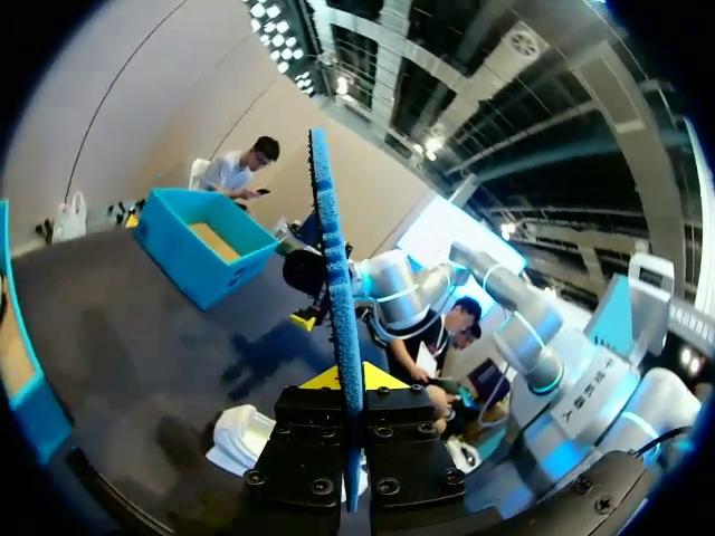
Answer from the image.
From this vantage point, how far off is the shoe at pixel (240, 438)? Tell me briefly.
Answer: 0.21 m.
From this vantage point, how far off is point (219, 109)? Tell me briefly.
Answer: 1.49 m.
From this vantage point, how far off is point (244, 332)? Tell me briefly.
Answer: 0.51 m.
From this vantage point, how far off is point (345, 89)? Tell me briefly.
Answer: 5.29 m.
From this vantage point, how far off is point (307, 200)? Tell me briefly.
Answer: 2.53 m.
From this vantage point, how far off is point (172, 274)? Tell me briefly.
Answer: 0.43 m.
